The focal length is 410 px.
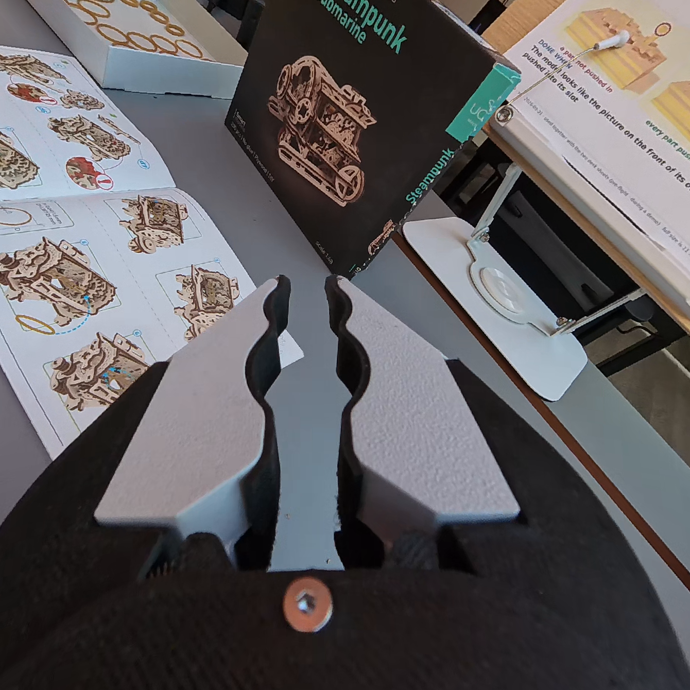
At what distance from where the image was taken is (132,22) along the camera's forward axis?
37.6cm

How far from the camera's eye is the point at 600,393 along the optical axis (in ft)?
1.54

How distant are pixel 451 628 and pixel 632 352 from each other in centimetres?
203.9

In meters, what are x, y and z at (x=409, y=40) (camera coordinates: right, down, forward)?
(0.036, -0.179, 0.233)

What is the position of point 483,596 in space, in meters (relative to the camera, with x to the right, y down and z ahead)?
(0.016, 0.030, 0.055)

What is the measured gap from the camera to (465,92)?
8.74 inches

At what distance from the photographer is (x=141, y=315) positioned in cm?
20.9

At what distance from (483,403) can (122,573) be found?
69 millimetres

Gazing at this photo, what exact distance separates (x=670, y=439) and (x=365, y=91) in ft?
9.80

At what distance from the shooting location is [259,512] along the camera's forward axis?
7.9 centimetres

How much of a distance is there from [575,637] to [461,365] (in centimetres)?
5.3

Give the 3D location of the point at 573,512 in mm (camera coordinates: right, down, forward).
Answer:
(35, 25, 69)

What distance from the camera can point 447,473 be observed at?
73mm

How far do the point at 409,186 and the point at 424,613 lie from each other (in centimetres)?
25.0

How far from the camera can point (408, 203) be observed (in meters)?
0.27

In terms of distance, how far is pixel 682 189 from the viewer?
297mm

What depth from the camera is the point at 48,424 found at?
6.35 inches

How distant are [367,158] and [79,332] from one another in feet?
0.67
